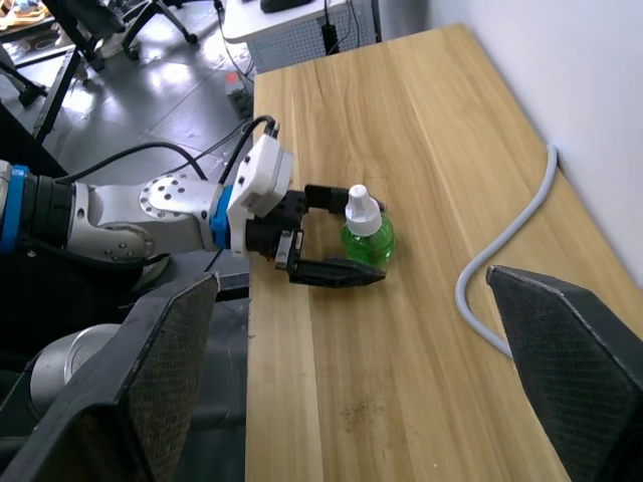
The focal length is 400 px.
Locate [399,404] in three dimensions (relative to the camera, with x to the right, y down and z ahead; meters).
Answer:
(0.057, 0.115, 0.278)

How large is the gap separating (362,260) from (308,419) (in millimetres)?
133

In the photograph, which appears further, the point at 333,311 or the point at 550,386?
the point at 333,311

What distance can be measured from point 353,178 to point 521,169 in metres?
0.165

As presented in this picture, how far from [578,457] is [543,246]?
11.44 inches

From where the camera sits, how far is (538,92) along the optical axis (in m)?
0.388

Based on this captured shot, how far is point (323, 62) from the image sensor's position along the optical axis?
21.50 inches

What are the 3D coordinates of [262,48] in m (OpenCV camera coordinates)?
(-0.119, -0.408, 0.815)

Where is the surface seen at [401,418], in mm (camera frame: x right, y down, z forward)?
(57, 122, 273)

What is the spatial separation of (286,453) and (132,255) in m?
0.198

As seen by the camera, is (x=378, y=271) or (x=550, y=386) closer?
(x=550, y=386)

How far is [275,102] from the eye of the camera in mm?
518

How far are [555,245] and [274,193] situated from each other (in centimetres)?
23.4

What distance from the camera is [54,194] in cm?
29.6

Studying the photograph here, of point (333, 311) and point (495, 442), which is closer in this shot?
point (495, 442)

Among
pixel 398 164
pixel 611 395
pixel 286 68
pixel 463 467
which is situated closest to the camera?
pixel 611 395

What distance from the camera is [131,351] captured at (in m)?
0.065

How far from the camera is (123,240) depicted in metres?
0.315

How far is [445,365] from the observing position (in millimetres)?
287

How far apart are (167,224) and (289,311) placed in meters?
0.125

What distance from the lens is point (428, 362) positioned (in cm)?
29.0

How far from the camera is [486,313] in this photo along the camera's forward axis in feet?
0.987

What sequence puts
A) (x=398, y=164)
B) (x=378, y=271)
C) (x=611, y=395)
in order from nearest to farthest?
1. (x=611, y=395)
2. (x=378, y=271)
3. (x=398, y=164)
